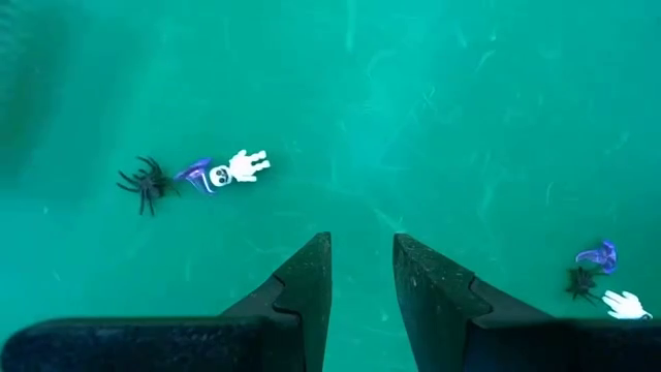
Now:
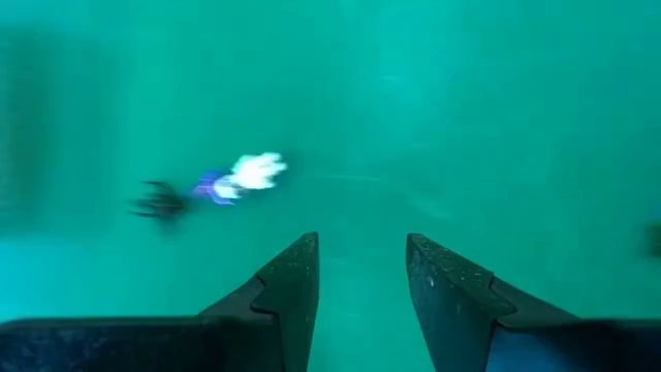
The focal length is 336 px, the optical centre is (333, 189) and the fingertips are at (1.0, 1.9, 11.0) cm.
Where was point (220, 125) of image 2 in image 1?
[216, 119]
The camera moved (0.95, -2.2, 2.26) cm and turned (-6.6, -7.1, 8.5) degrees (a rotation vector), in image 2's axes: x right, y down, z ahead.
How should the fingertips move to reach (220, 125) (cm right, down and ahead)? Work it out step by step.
In image 1: (216, 119)
Lens distortion: small
Without the rotation = (216, 119) rotated by (6.6, 7.1, -8.5) degrees = (247, 96)
Shift in y = 96 - 125 = -29 px
Pixels from centre = 96 - 189 = -93 px
Depth = (focal length * move down - pixels from centre * move ahead) / shift = (336 * (-2.2) - (-93) * 2.26) / (-29) = (-739.2 - (-210.18)) / (-29) = -529.02 / (-29) = 18.2 cm
Right of the camera = (x - centre x) * depth / focal length = (220 - 333) * 18.2 / 336 = -6.1 cm
Down from the camera = (y - centre y) * depth / focal length = (125 - 189) * 18.2 / 336 = -3.5 cm
From the fingertips = (right, down, depth) - fingertips = (-6.1, -3.5, 18.2) - (1.0, 1.9, 11.0) = (-7.1, -5.4, 7.2) cm
Between the fingers? no
